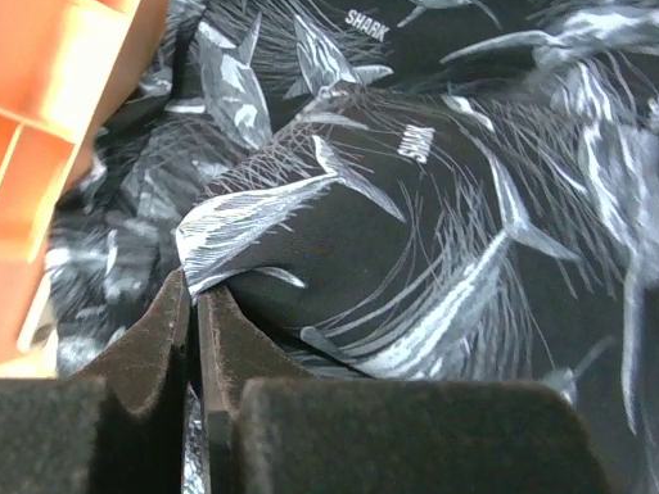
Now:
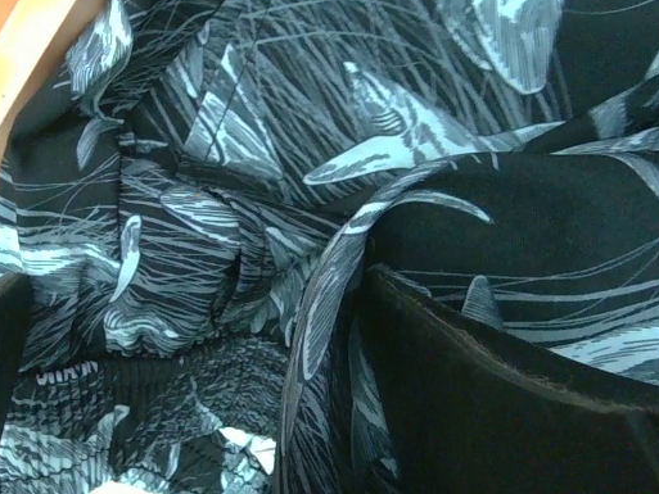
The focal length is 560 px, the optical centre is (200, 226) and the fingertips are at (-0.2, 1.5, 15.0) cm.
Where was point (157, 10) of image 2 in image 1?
[110, 159]
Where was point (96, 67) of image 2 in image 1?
[91, 181]
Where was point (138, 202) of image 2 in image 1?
[113, 224]
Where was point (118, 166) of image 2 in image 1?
[103, 212]
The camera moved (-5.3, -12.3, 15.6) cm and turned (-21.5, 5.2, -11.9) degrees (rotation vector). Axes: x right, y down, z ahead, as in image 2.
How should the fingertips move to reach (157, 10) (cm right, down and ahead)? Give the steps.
Same point in image 1: (110, 159)
Lens distortion: small
With the camera's turn undone = (110, 159) rotated by (21.5, -5.2, 11.9) degrees = (83, -105)
Parallax in y = -105 - 10 = -115 px
Pixels from centre = -105 - 226 = -331 px
Depth = (focal length * move down - pixels from centre * move ahead) / parallax = (560 * (-12.3) - (-331) * 15.6) / (-115) = (-6888 - (-5163.6)) / (-115) = -1724.4 / (-115) = 15.0 cm
Right of the camera = (x - centre x) * depth / focal length = (157 - 200) * 15.0 / 560 = -1.2 cm
Down from the camera = (y - centre y) * depth / focal length = (10 - 226) * 15.0 / 560 = -5.8 cm
From the fingertips = (right, down, depth) - fingertips = (-1.2, -5.8, 15.0) - (-0.2, 1.5, 15.0) = (-1.0, -7.3, 0.0) cm
Between the fingers? no
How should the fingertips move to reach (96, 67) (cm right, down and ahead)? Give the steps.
Same point in image 1: (91, 181)
Lens distortion: small
With the camera's turn undone = (91, 181) rotated by (21.5, -5.2, 11.9) degrees = (58, -83)
Parallax in y = -83 - 67 = -150 px
Pixels from centre = -83 - 226 = -309 px
Depth = (focal length * move down - pixels from centre * move ahead) / parallax = (560 * (-12.3) - (-309) * 15.6) / (-150) = (-6888 - (-4820.4)) / (-150) = -2067.6 / (-150) = 13.8 cm
Right of the camera = (x - centre x) * depth / focal length = (96 - 200) * 13.8 / 560 = -2.6 cm
Down from the camera = (y - centre y) * depth / focal length = (67 - 226) * 13.8 / 560 = -3.9 cm
From the fingertips = (right, down, depth) - fingertips = (-2.6, -3.9, 13.8) - (-0.2, 1.5, 15.0) = (-2.4, -5.4, -1.2) cm
Between the fingers? no
